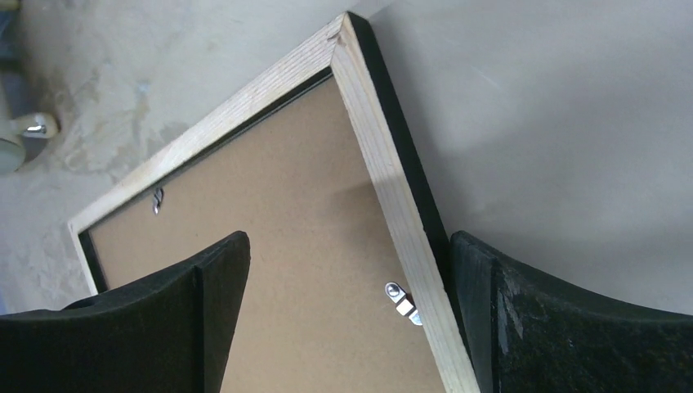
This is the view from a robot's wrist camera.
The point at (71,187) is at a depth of 36.0 centimeters.
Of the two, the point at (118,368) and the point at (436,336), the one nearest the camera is the point at (118,368).
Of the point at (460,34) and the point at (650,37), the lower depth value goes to the point at (650,37).
